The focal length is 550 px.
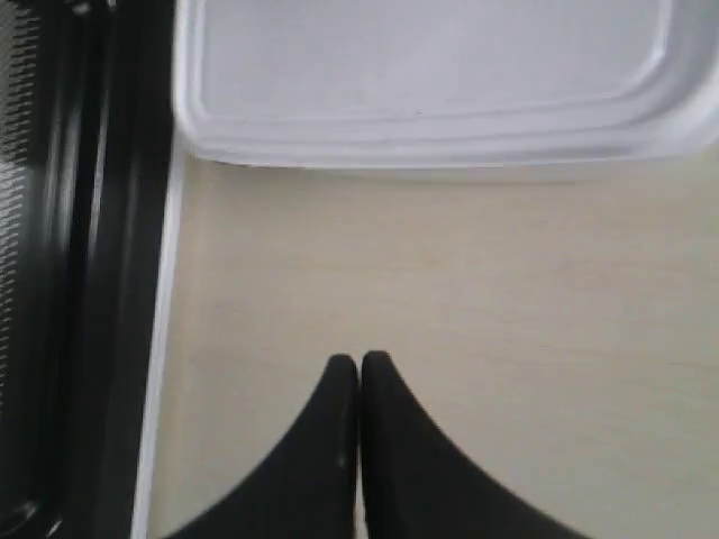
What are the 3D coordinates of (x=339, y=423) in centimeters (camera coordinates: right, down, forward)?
(-0.3, 2.8, 8.7)

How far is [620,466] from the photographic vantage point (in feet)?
0.58

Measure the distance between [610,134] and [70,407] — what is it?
261 mm

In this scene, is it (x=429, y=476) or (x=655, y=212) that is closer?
(x=429, y=476)

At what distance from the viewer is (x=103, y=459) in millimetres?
271

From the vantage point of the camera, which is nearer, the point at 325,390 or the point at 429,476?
the point at 429,476

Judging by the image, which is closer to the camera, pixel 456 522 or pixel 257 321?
pixel 456 522

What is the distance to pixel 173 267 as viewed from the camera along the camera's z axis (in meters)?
0.29

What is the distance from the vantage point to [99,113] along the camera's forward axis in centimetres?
26.6

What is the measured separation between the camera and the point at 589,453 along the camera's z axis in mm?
183

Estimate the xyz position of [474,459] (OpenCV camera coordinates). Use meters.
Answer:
(0.042, 0.078, 0.202)

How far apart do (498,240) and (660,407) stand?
75mm

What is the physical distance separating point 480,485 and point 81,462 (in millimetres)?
258

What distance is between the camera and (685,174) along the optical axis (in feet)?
0.58

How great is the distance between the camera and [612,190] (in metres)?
0.19

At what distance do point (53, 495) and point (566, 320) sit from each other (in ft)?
0.81

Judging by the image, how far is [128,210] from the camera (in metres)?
0.27
